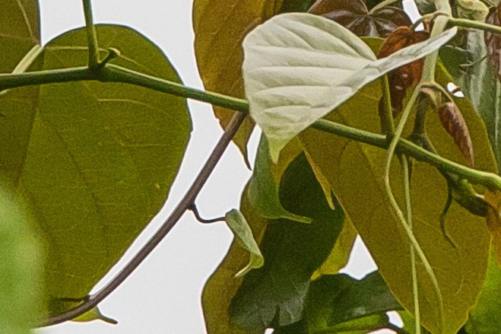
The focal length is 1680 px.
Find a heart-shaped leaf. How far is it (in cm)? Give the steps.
Position in the image: (85, 155)
Endpoints: (58, 311), (107, 26)
Apparent size = √((107 − 58)² + (311 − 26)²) = 289 px
Physical size ≈ 9.5 cm
Depth = focal length × physical size ÷ apparent size = 1680 × 9.5 ÷ 289 = 55.2 cm
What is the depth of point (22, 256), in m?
0.250
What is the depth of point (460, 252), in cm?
51.3
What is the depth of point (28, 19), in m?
0.560
